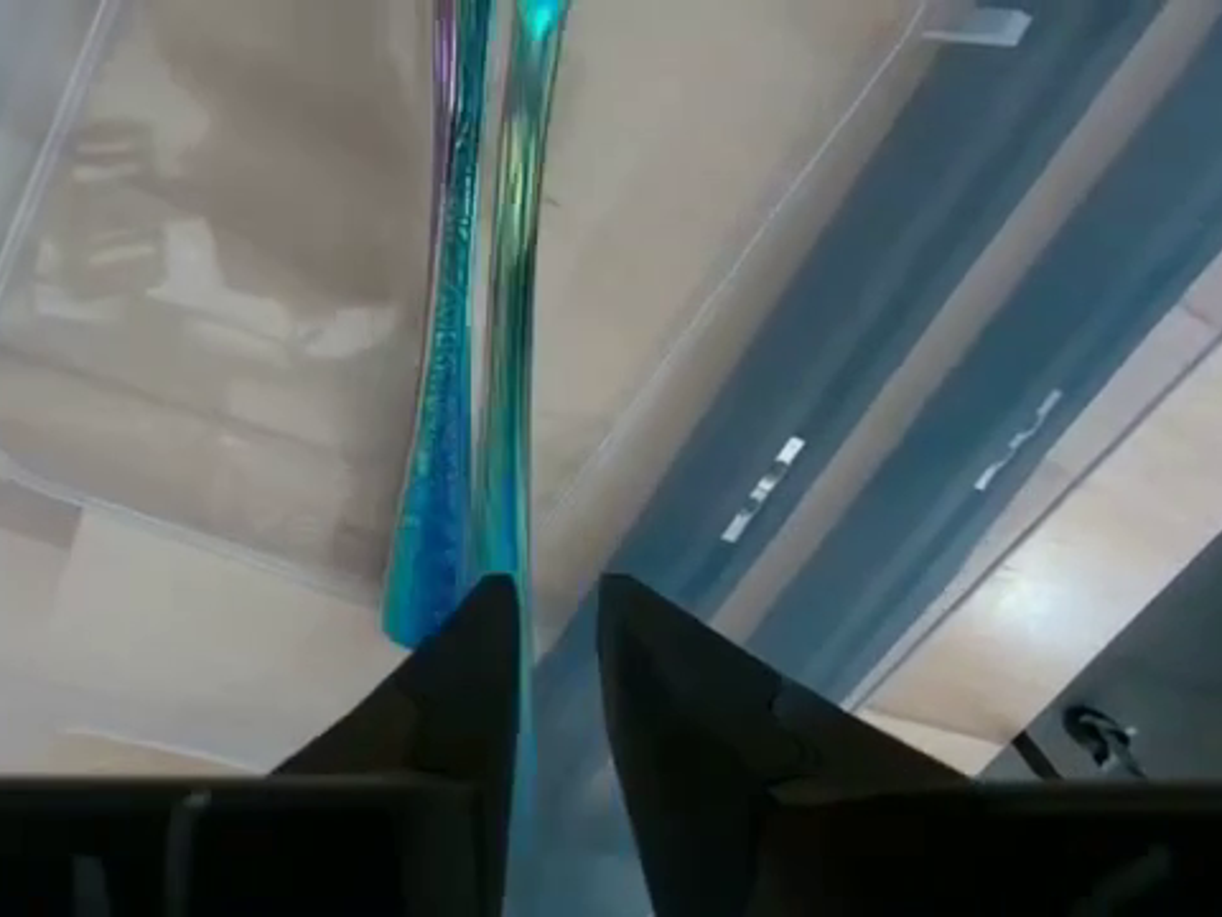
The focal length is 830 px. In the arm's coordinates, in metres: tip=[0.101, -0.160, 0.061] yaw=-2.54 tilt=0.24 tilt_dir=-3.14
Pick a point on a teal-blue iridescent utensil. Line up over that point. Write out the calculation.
Teal-blue iridescent utensil: at (449, 373)
Where the gripper would land: (487, 413)
Error right in the image ≈ -0.007 m
Error up in the image ≈ 0.008 m
Image right, in the arm's axes = (cos(yaw), sin(yaw)) = (cos(-2.54), sin(-2.54)) = (-0.824, -0.566)
Image up, in the arm's axes = (-sin(yaw), cos(yaw)) = (0.566, -0.824)
Move = error right · image right + error up · image up = -0.007 · (-0.824, -0.566) + 0.008 · (0.566, -0.824) = (0.010, -0.003) m
Target = tip + move = (0.101, -0.160) + (0.010, -0.003) = (0.111, -0.163) m
Length of the move = √(0.010² + (-0.003)²) = 0.010 m
Lined up already (within 0.02 m)? 0.010 < 0.02, so yes
